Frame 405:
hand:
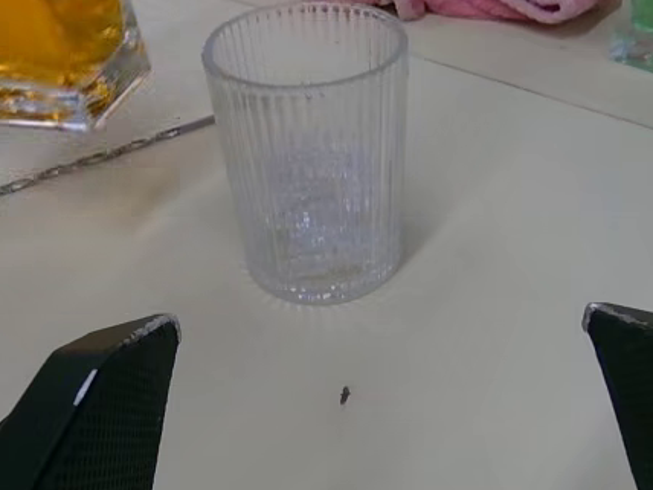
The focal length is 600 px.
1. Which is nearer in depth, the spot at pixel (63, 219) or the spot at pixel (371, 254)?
spot at pixel (371, 254)
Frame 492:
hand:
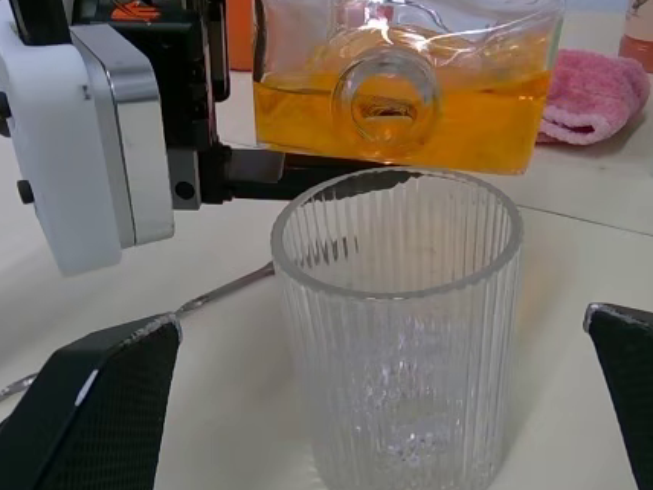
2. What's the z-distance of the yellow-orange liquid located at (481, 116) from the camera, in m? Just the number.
0.179
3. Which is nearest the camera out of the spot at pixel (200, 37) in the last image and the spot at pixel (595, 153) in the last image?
spot at pixel (200, 37) in the last image
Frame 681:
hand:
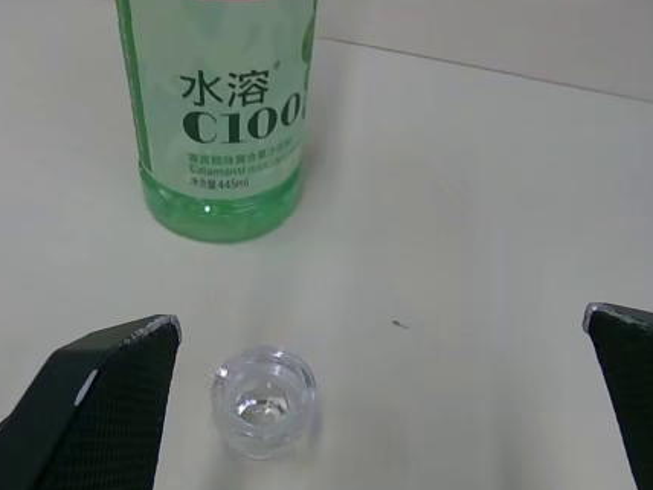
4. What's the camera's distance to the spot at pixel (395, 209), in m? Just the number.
0.252
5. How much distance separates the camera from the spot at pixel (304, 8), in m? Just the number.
0.181
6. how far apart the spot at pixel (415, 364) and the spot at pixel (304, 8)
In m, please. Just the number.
0.119
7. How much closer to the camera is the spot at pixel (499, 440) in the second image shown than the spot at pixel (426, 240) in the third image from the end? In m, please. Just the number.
0.077
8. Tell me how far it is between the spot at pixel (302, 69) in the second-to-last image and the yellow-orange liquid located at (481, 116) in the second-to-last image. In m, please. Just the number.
0.055
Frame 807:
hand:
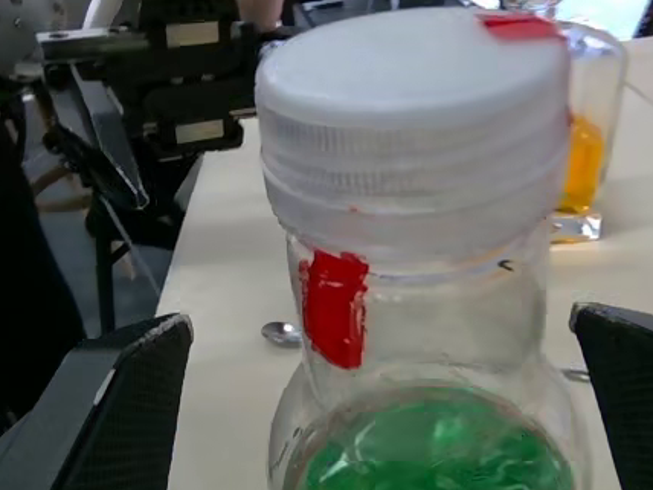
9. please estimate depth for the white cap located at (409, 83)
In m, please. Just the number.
0.066
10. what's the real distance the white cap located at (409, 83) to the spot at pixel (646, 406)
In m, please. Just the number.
0.055
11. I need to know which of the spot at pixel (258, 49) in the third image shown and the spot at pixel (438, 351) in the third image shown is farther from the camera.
spot at pixel (438, 351) in the third image shown
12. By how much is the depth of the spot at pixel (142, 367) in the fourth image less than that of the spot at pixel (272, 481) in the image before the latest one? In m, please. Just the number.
0.091
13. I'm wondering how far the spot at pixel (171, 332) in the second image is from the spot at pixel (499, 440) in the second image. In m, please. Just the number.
0.132
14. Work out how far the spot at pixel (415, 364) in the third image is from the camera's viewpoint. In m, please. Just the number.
0.202
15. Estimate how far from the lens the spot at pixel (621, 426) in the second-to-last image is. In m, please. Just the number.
0.091
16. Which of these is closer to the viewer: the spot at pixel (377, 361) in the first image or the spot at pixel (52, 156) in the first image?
spot at pixel (377, 361) in the first image
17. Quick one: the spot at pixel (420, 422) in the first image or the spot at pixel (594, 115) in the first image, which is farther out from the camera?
spot at pixel (594, 115) in the first image
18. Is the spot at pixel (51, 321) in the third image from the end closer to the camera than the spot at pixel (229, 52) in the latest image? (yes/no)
no
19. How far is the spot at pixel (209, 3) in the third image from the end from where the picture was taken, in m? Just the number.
0.181
